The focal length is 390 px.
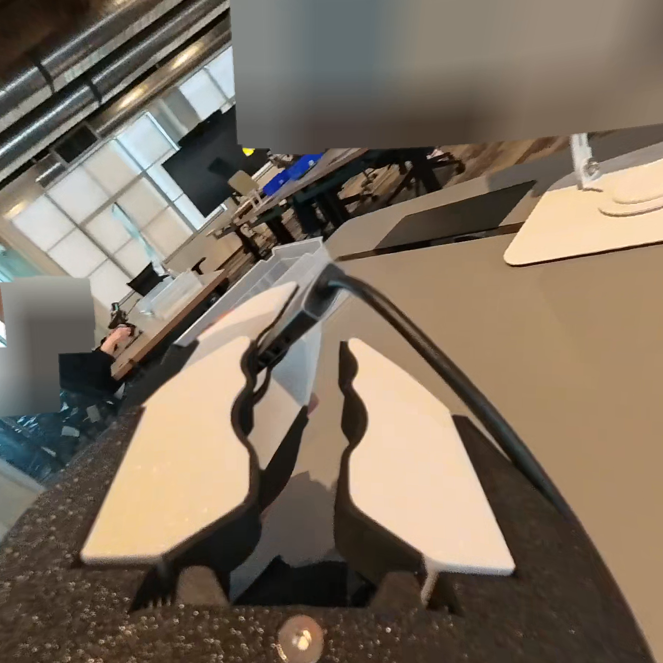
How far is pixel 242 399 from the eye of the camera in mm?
96

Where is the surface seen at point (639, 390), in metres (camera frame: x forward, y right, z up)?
(0.253, 0.183, -0.039)

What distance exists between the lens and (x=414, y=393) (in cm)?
10.3

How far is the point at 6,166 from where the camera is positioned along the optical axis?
4291mm

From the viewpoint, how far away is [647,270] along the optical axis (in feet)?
1.063

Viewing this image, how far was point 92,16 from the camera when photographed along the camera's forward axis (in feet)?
13.320

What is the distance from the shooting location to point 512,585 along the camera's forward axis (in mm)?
60

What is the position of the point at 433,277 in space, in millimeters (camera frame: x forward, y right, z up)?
(519, 124, 61)

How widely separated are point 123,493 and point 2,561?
0.019 metres

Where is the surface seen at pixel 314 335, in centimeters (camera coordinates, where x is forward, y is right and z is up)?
(19.9, -1.0, -0.4)

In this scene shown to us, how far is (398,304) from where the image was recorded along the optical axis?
20.46 inches

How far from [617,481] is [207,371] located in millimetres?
231

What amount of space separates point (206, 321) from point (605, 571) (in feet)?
2.382

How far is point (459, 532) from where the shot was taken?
0.067m

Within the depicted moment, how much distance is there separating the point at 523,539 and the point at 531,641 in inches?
0.66

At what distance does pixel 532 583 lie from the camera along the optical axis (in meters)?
0.061
